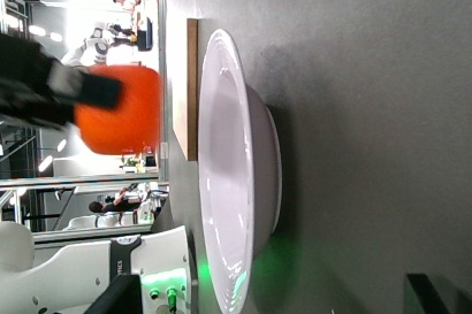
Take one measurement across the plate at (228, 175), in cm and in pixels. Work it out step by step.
True span ≈ 15.7 cm
Edge pixels: (232, 40), (248, 293)
Span in pixels = sqrt((248 - 232)^2 + (293 - 40)^2) = 254 px
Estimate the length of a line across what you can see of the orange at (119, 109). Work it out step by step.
True span ≈ 6.2 cm
Edge pixels: (75, 109), (160, 109)
Span in pixels = 160 - 75 = 85 px
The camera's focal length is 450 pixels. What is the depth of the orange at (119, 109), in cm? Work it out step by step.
Distance from the camera = focal length * true span / span in pixels = 450 * 6.2 / 85 = 32.8 cm
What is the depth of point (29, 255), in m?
0.82
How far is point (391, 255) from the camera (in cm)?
18.2
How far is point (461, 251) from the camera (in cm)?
14.3
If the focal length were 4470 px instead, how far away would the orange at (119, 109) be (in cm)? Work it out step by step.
Distance from the camera = focal length * true span / span in pixels = 4470 * 6.2 / 85 = 326.0 cm
